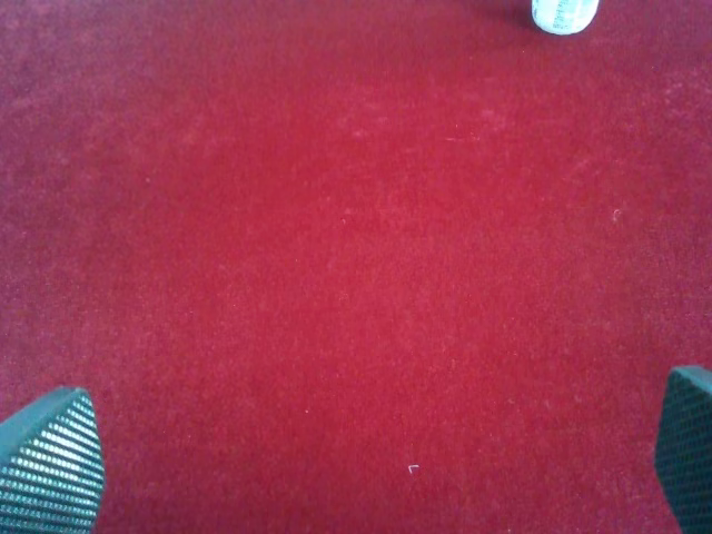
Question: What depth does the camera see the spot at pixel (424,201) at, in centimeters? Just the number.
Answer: 46.2

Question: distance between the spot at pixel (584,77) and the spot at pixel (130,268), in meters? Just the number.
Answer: 0.364

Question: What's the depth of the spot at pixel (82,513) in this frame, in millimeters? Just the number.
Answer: 112

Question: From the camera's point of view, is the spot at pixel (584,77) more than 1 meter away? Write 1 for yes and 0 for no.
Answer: 0

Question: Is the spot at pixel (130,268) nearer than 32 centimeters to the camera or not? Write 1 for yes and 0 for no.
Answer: 0

